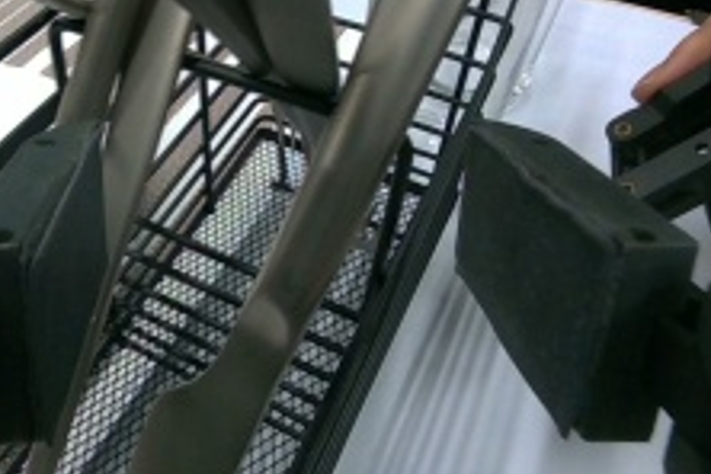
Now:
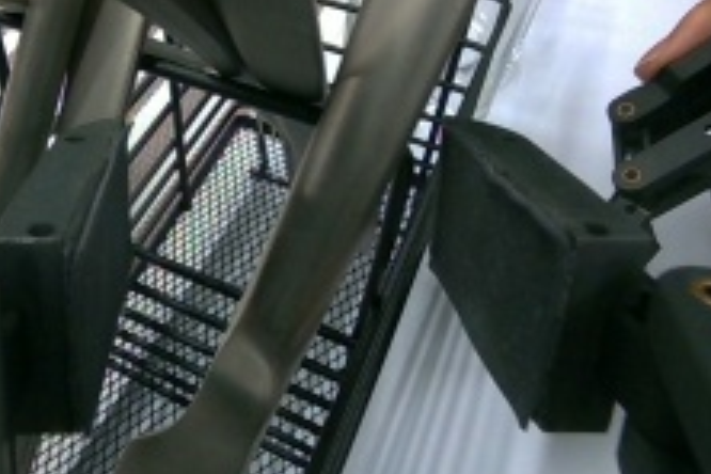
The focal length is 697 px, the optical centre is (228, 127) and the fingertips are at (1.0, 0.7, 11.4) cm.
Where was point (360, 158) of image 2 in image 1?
[366, 140]
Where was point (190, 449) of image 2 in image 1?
[214, 398]
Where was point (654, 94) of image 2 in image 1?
[650, 115]
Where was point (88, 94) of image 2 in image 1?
[138, 87]
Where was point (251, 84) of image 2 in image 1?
[276, 82]
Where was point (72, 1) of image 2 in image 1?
[128, 9]
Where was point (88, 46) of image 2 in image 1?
[138, 48]
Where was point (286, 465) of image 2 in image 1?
[286, 439]
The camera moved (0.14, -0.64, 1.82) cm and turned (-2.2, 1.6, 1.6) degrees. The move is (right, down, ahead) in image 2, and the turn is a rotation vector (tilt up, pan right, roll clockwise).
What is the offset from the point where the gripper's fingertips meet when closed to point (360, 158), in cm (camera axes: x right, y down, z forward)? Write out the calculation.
Same point in image 1: (366, 140)
Lens distortion: small
With the camera's turn undone = (366, 140) rotated by (2.2, -1.6, -1.6) degrees = (346, 110)
Disparity in y = 110 - 158 = -48 px
Pixels from centre = 110 - 127 = -17 px
Depth = (focal length * move down - pixels from centre * move ahead) / disparity = (697 * (-0.64) - (-17) * 1.82) / (-48) = (-446.08 - (-30.94)) / (-48) = -415.14 / (-48) = 8.6 cm
Right of the camera = (x - centre x) * depth / focal length = (360 - 228) * 8.6 / 697 = 1.6 cm
Down from the camera = (y - centre y) * depth / focal length = (158 - 127) * 8.6 / 697 = 0.4 cm
Offset = (right, down, depth) - fingertips = (1.6, 0.4, 8.6) - (1.0, 0.7, 11.4) = (0.6, -0.3, -2.8) cm
Between the fingers? maybe
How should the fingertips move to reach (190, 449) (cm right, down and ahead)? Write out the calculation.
Same point in image 1: (214, 398)
Lens distortion: small
With the camera's turn undone = (214, 398) rotated by (2.2, -1.6, -1.6) degrees = (202, 368)
Disparity in y = 368 - 449 = -81 px
Pixels from centre = 368 - 127 = 241 px
Depth = (focal length * move down - pixels from centre * move ahead) / disparity = (697 * (-0.64) - 241 * 1.82) / (-81) = (-446.08 - 438.62) / (-81) = -884.7 / (-81) = 10.9 cm
Right of the camera = (x - centre x) * depth / focal length = (190 - 228) * 10.9 / 697 = -0.6 cm
Down from the camera = (y - centre y) * depth / focal length = (449 - 127) * 10.9 / 697 = 5.0 cm
Offset = (right, down, depth) - fingertips = (-0.6, 5.0, 10.9) - (1.0, 0.7, 11.4) = (-1.6, 4.3, -0.5) cm
Between the fingers? no
